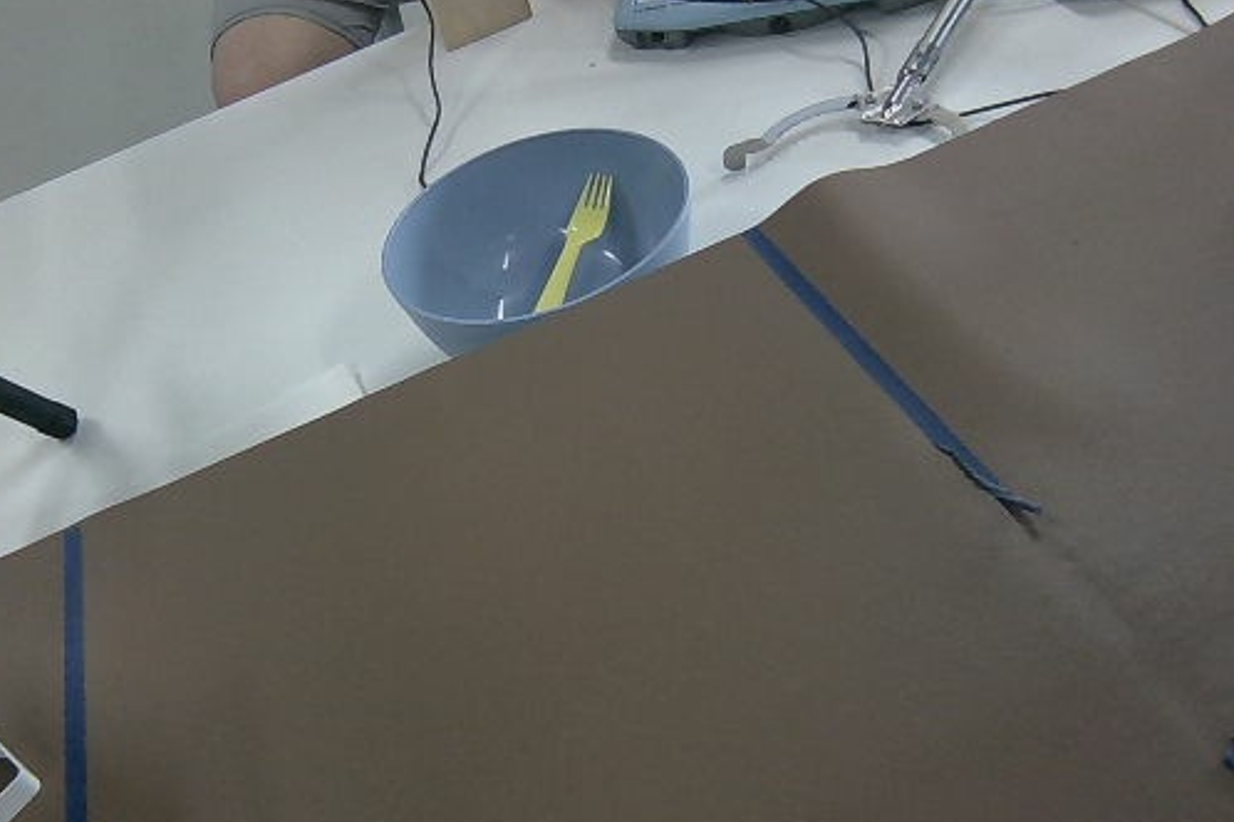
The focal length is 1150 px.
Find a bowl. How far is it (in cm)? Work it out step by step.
Position in the image: (472, 251)
Opposite edges: (393, 293), (679, 161)
Apparent size = √((679 - 393)² + (293 - 161)²) = 315 px
Real size ≈ 19.3 cm
Depth = focal length × real size / apparent size = 1150 × 19.3 / 315 = 70.5 cm
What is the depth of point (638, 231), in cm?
74.5
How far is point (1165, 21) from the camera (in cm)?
83.1
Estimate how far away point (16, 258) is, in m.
1.065
